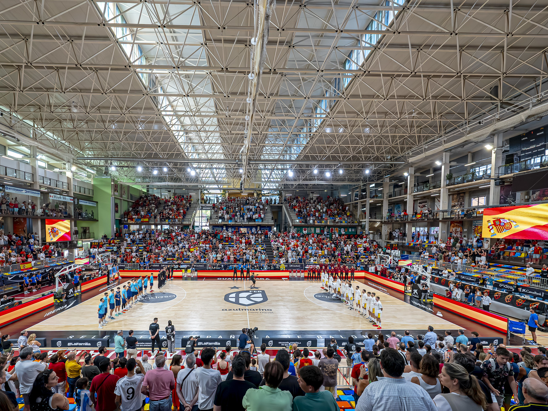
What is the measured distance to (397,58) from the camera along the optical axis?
16817 millimetres

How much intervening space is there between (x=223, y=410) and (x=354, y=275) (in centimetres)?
2500

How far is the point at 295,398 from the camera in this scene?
2.87 meters

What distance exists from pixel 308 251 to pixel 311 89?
18316 mm

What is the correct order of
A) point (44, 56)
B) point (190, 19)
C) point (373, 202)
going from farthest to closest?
point (373, 202)
point (190, 19)
point (44, 56)

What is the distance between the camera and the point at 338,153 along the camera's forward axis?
33.2 metres

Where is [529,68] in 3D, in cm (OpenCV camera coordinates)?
(1533, -830, 1941)

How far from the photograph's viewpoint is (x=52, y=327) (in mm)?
12268

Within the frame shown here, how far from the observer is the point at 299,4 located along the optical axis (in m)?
12.6

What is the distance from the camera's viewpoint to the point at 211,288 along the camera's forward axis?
20555mm

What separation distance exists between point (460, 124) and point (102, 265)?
32.9m

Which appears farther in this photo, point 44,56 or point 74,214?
point 74,214

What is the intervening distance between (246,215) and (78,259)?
22.8 m

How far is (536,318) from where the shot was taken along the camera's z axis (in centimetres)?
1321

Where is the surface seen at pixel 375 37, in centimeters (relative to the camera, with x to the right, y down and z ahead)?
(513, -872, 1573)

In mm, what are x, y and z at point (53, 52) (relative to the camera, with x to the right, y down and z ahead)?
(-11443, -7963, 14014)

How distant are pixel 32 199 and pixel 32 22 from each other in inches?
832

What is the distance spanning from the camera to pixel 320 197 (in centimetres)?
4728

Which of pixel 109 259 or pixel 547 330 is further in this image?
pixel 109 259

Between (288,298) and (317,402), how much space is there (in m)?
16.0

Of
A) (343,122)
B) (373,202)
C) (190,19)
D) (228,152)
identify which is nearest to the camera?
(190,19)

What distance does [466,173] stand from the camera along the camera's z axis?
28.5 meters

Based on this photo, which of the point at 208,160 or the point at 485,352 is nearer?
the point at 485,352
